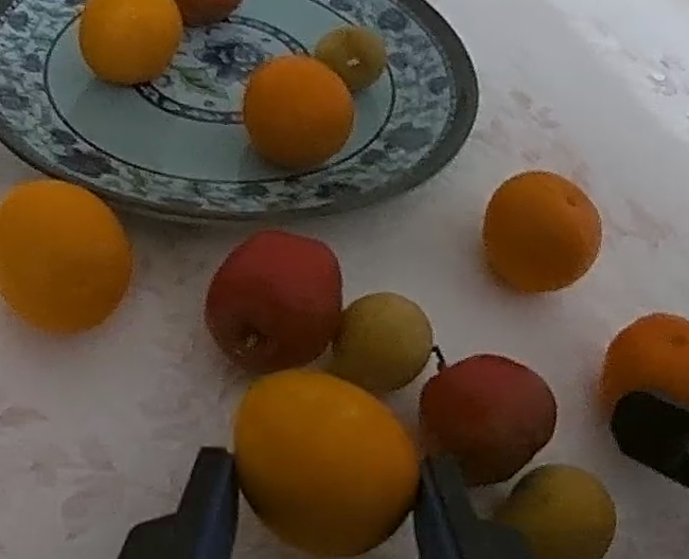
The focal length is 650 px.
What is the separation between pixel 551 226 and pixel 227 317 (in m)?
0.090

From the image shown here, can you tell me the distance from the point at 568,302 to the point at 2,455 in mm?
163

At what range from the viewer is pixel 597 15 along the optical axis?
1.066ft

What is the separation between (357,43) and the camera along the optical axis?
206mm

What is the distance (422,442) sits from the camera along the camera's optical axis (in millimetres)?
145

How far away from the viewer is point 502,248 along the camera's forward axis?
177 millimetres

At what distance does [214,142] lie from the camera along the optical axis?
0.192 metres

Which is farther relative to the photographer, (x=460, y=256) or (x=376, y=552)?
(x=460, y=256)

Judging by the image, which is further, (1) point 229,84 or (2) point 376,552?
(1) point 229,84

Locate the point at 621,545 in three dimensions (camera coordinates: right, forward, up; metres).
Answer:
(0.073, 0.147, -0.068)

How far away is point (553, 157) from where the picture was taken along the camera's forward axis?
23.5cm

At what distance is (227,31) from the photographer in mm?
229

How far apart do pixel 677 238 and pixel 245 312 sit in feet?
0.573

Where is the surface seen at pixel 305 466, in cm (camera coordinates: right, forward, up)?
(-0.6, 10.3, -3.1)

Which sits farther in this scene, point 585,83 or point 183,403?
point 585,83

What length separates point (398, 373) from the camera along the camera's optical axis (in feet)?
0.483

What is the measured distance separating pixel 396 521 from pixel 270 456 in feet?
0.082
